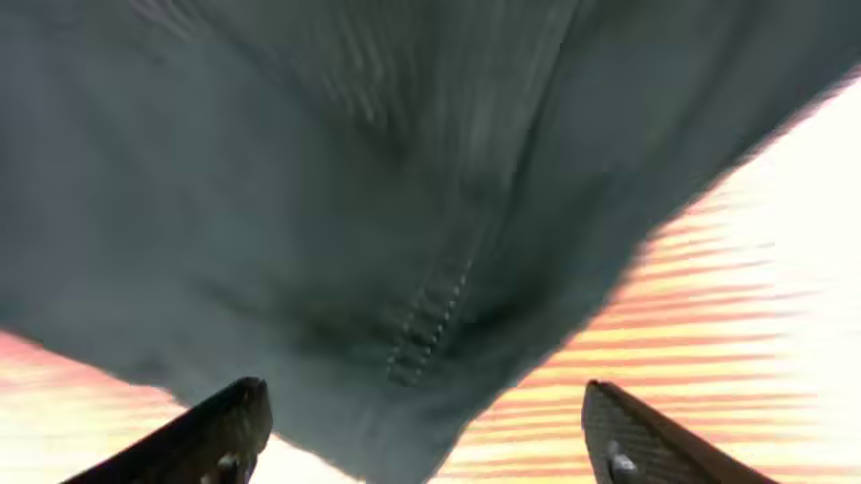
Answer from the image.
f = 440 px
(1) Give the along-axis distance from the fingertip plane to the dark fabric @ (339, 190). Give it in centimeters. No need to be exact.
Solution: around 5 centimeters
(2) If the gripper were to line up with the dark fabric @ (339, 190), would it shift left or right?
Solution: left
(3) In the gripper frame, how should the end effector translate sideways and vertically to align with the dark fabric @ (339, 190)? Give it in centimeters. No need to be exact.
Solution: left: 3 centimeters; up: 3 centimeters
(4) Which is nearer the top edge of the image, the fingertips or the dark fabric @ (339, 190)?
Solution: the dark fabric @ (339, 190)
